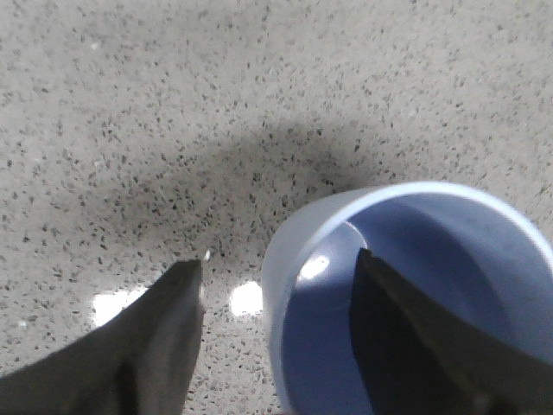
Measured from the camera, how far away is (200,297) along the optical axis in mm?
112

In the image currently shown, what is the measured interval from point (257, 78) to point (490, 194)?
0.13 meters

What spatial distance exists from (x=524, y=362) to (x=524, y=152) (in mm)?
182

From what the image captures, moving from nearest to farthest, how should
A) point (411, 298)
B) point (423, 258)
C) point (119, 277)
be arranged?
point (411, 298) < point (423, 258) < point (119, 277)

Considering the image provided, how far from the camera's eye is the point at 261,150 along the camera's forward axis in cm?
20.2

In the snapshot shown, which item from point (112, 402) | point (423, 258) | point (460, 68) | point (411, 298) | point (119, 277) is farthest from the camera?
point (460, 68)

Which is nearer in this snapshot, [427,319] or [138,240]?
[427,319]

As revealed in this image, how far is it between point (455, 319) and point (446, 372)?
1.7cm

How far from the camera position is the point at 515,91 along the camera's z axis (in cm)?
22.1

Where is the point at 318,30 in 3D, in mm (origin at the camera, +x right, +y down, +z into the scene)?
(20, -77, 207)

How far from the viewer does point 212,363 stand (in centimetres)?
19.8

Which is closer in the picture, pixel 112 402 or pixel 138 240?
pixel 112 402

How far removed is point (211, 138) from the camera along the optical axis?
7.83 inches

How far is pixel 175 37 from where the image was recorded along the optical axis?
197 millimetres

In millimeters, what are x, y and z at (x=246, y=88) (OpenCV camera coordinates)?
(-15, -47, 201)

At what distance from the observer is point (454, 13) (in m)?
0.22

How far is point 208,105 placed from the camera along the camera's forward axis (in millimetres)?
199

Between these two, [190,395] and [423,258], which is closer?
[423,258]

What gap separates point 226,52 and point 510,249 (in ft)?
0.48

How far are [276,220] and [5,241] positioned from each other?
0.12 metres

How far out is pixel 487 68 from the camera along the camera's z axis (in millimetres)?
219

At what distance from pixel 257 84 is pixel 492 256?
0.13m

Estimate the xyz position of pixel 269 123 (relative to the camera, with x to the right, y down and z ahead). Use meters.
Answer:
(-0.004, -0.031, 0.203)
